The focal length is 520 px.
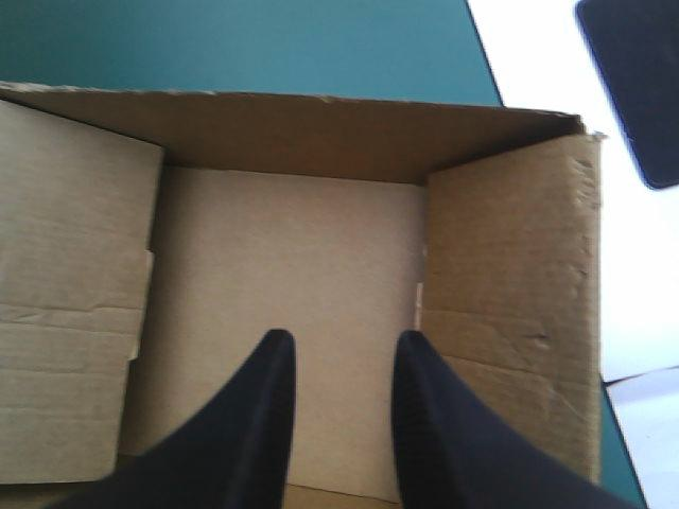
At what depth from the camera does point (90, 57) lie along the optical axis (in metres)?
0.371

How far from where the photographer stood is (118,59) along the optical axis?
368 mm

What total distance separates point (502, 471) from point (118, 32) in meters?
0.390

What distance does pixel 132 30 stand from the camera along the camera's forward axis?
0.370m

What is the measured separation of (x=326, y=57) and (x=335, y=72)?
13mm

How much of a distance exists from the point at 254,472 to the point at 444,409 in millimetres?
32

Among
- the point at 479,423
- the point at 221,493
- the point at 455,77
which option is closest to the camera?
the point at 221,493

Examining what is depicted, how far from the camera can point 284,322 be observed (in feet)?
0.955

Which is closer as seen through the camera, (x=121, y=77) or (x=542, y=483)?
(x=542, y=483)

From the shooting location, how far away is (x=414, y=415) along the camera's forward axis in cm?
9.5

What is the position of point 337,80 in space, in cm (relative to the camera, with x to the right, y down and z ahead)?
(0.0, -9.7, 34.0)

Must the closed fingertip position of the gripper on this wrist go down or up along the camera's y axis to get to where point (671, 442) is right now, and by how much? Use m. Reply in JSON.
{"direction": "down", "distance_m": 0.109}

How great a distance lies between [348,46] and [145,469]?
0.317 metres

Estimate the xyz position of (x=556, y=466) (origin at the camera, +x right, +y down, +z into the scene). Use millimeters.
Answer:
(29, 31, 70)

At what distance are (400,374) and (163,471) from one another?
0.054 m

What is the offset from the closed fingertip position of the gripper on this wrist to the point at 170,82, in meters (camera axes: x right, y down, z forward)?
(-0.115, -0.132, 0.235)

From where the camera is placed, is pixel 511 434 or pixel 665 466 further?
pixel 665 466

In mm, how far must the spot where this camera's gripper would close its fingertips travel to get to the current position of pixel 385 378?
166

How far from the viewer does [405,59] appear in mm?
336

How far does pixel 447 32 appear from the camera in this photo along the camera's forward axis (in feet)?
1.102

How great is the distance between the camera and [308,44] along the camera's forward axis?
1.143 ft

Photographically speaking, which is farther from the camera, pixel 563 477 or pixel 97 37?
pixel 97 37

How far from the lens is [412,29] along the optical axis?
0.340 m

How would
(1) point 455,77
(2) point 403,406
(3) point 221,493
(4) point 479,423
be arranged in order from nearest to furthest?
1. (3) point 221,493
2. (4) point 479,423
3. (2) point 403,406
4. (1) point 455,77

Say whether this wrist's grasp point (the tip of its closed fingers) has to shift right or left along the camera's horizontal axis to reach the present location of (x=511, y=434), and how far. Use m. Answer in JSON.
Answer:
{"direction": "right", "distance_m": 0.025}

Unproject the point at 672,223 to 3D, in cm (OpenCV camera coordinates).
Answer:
(24.2, -0.5, 38.3)

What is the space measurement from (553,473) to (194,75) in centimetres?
33.9
